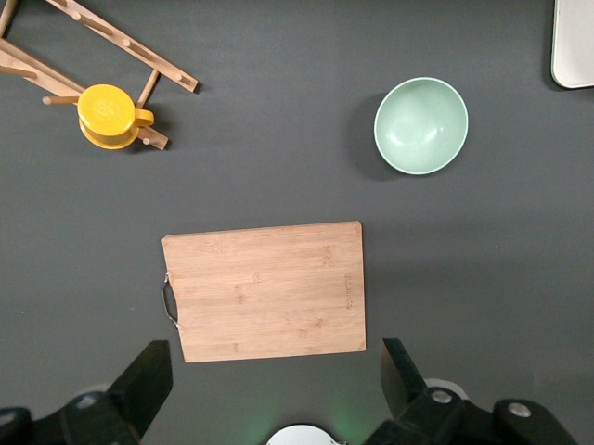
Query: So how far away from us is the wooden cutting board at <264, 291> in this picture (meters)? Just the number.
Result: 0.614
Query: Say the depth of pixel <566, 197>. Measure in meters. Just the number.
Result: 0.587
Query: Estimate how far pixel <552, 33> lies from pixel <275, 218> in the physical scene. Measure in meters. Just the number.
Result: 0.499
